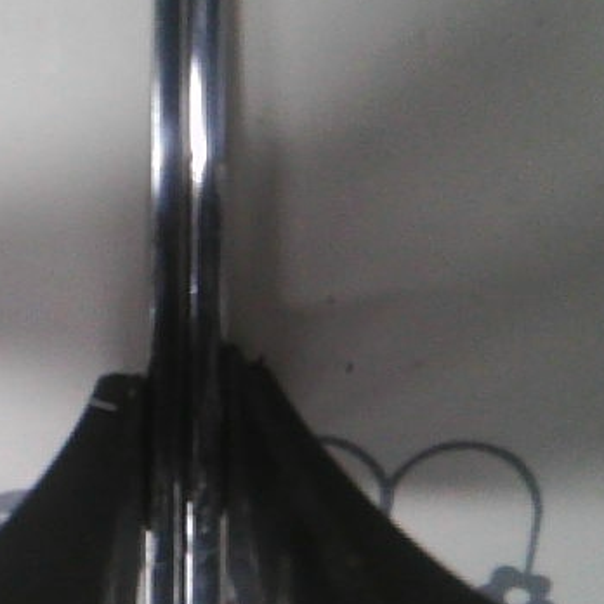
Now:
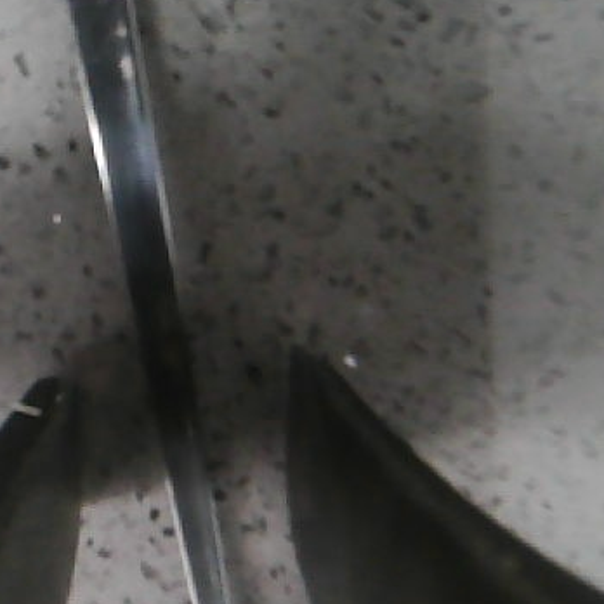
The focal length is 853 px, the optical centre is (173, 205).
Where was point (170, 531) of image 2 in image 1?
out of view
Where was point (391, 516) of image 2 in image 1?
on the gripper
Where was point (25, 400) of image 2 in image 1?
on the gripper
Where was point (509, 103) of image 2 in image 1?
out of view
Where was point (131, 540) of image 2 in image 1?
out of view
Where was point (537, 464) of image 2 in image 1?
out of view
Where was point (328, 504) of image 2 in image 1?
on the gripper
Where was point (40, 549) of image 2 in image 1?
on the gripper
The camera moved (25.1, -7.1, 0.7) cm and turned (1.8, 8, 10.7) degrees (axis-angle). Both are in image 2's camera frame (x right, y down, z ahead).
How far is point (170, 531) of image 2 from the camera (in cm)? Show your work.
Match in image 1: out of view, so can't triangulate
Depth ≈ 13.5 cm
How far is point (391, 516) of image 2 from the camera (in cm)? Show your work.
Match in image 1: it moves with the camera, so can't triangulate
Depth ≈ 7.8 cm
